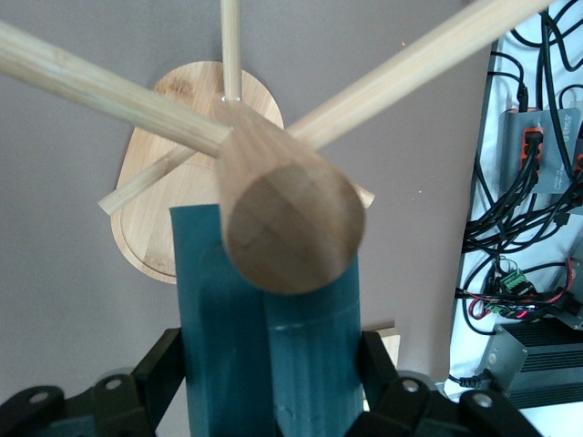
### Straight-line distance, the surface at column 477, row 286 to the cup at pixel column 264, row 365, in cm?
About 45.8 centimeters.

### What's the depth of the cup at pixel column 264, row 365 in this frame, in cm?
About 11.4 centimeters.

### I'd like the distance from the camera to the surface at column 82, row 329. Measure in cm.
About 37.0 centimeters.

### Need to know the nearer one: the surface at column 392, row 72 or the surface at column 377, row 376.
The surface at column 392, row 72.

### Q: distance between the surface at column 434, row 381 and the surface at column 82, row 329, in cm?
About 47.7 centimeters.

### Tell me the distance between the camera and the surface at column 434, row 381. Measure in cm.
About 52.4 centimeters.

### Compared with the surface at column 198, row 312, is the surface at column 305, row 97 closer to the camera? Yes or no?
No.

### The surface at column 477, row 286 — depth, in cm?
About 48.6 centimeters.

